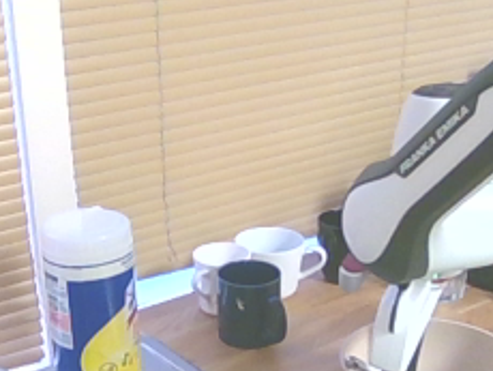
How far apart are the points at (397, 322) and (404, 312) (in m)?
0.012
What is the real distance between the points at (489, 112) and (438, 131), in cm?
4.8
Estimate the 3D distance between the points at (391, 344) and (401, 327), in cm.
2.1
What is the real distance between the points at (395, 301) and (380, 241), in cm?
11.8
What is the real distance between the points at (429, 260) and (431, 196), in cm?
7.7
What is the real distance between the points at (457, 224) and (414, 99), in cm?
14.5
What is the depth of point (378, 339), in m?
0.795
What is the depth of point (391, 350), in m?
0.792
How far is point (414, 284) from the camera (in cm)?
80.4
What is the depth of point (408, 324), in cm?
77.6
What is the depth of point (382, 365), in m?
0.803
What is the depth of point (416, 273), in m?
0.680
